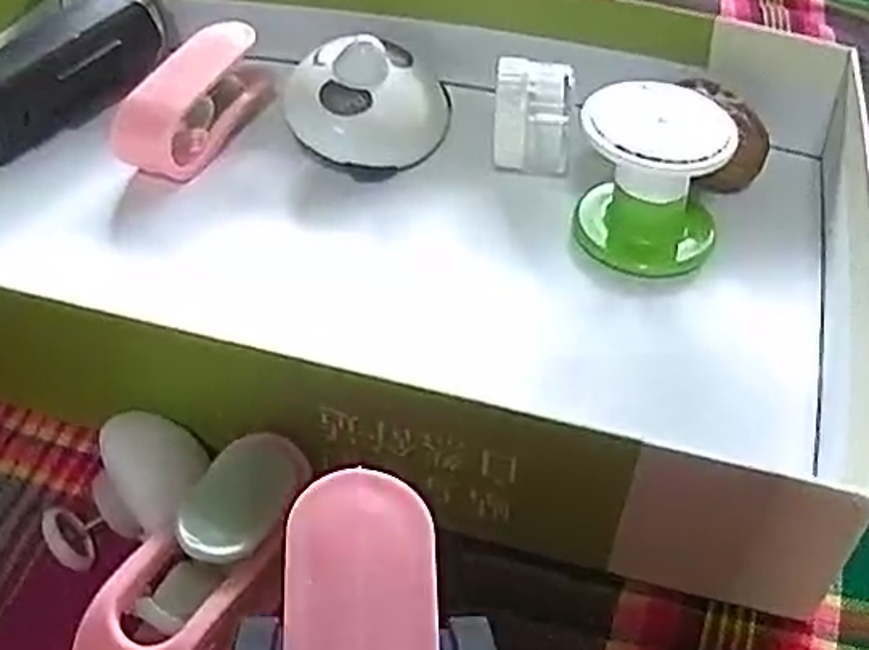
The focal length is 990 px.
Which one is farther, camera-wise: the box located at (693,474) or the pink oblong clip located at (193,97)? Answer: Probably the pink oblong clip.
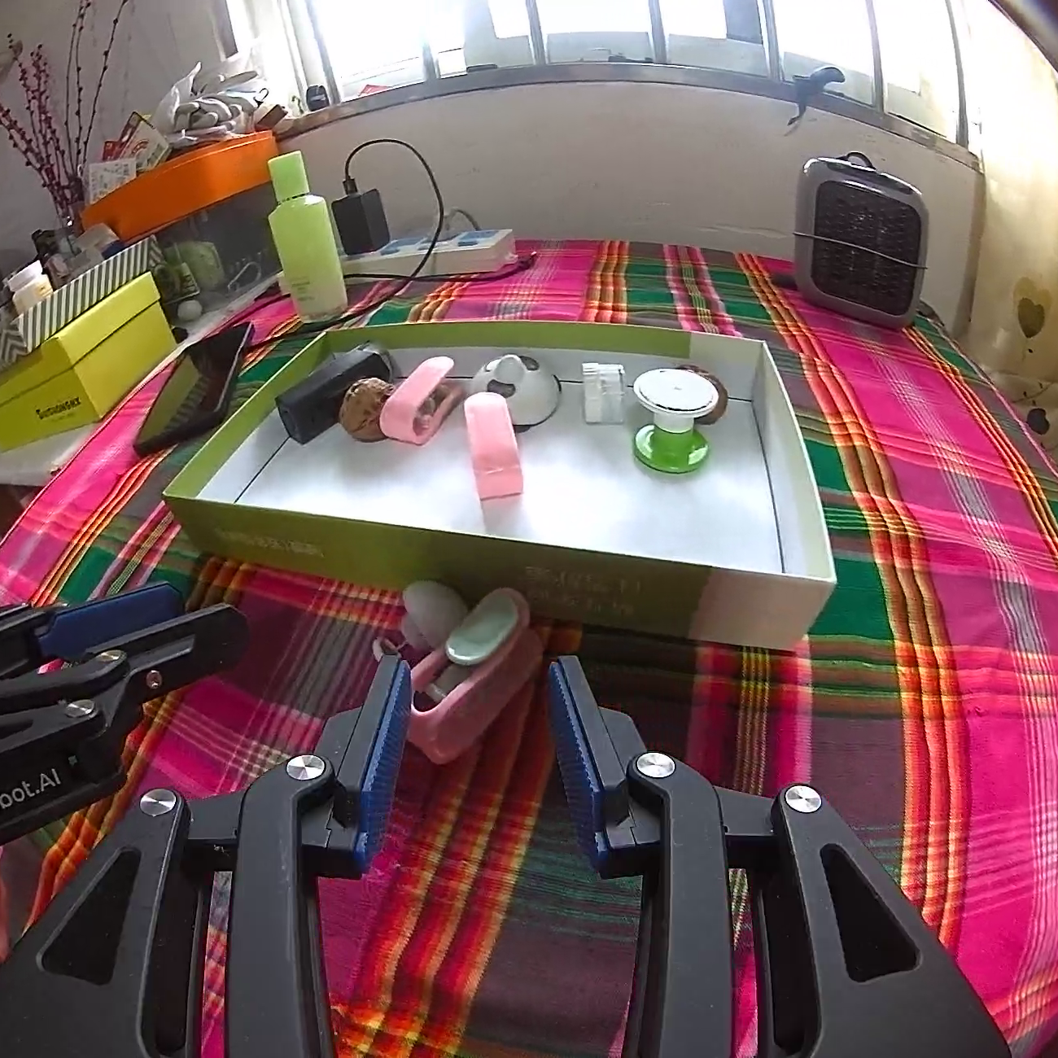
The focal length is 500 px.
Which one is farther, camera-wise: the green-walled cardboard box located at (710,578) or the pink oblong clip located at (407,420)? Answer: Probably the pink oblong clip.
